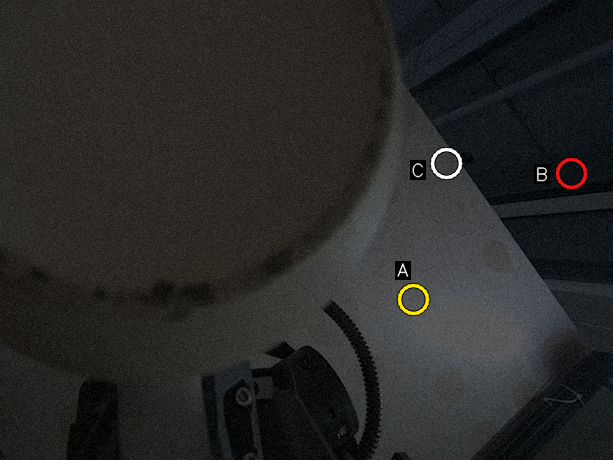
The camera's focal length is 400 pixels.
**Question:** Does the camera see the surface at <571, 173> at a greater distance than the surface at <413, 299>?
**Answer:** yes

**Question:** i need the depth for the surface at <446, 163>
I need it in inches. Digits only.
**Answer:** 35.0

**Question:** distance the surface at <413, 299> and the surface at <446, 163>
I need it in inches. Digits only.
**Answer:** 10.3

